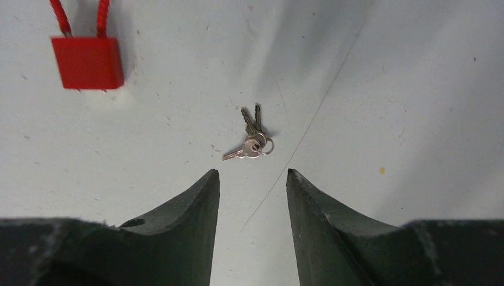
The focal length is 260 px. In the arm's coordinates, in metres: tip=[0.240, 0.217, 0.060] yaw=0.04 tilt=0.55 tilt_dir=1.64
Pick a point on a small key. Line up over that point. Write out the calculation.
Small key: pixel (251, 149)
Spot straight below the gripper: (254, 146)
Error right in the image ~ -0.002 m
Error up in the image ~ -0.003 m
Image right, in the arm's axes = (cos(yaw), sin(yaw)) = (cos(0.04), sin(0.04)) = (0.999, 0.040)
Image up, in the arm's axes = (-sin(yaw), cos(yaw)) = (-0.040, 0.999)
Move = error right * image right + error up * image up = -0.002 * (0.999, 0.040) + (-0.003) * (-0.040, 0.999) = (-0.002, -0.003) m
New position = tip + move = (0.240, 0.217) + (-0.002, -0.003) = (0.238, 0.214) m
Length of the move = sqrt((-0.002)**2 + (-0.003)**2) = 0.004 m
Lined up to begin with (within 0.02 m)? 0.004 < 0.02, so yes
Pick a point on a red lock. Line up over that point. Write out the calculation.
Red lock: pixel (88, 56)
Spot straight below the gripper: (254, 146)
Error right in the image ~ -0.099 m
Error up in the image ~ 0.065 m
Image right, in the arm's axes = (cos(yaw), sin(yaw)) = (cos(0.04), sin(0.04)) = (0.999, 0.040)
Image up, in the arm's axes = (-sin(yaw), cos(yaw)) = (-0.040, 0.999)
Move = error right * image right + error up * image up = -0.099 * (0.999, 0.040) + 0.065 * (-0.040, 0.999) = (-0.102, 0.061) m
New position = tip + move = (0.240, 0.217) + (-0.102, 0.061) = (0.138, 0.278) m
Length of the move = sqrt((-0.102)**2 + 0.061**2) = 0.119 m
Lined up to begin with (within 0.02 m)? 0.119 >= 0.02, so no
